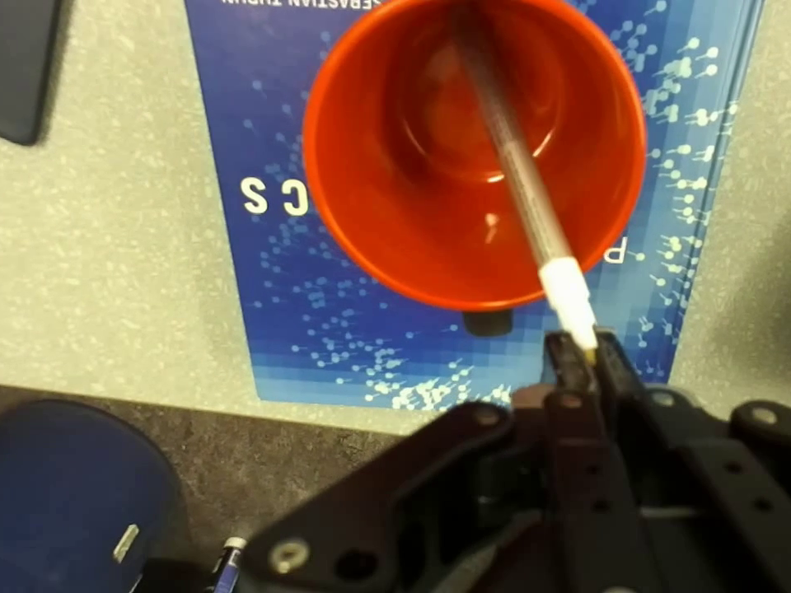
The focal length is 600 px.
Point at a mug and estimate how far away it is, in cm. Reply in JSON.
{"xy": [432, 238], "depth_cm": 20.9}
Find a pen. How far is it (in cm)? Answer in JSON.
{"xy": [568, 293], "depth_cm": 16.3}
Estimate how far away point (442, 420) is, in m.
0.120
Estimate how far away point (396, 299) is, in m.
0.280
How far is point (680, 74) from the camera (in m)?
0.224
